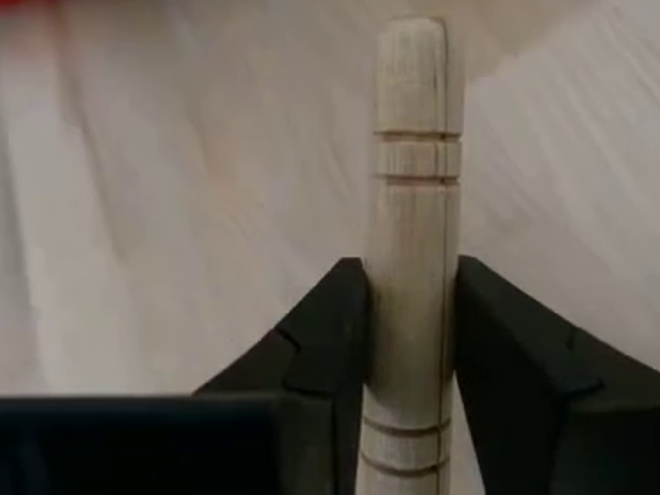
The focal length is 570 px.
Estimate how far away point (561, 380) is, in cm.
6.1
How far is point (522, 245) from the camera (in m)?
0.159
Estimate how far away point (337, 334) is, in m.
0.073
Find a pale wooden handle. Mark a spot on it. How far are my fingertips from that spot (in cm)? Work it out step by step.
Where the fingertips would meet: pixel (400, 280), depth ≈ 10.9 cm
Pale wooden handle: pixel (417, 112), depth ≈ 9.9 cm
Forward = object depth − fingertip depth = 9.9 − 10.9 = -1.0 cm
Right of the fingertips ≈ 0.2 cm
Down from the fingertips ≈ -3.1 cm
Straight-line distance = √(forward² + right² + down²) = √((-1.0)² + 0.2² + (-3.1)²) = 3.3 cm
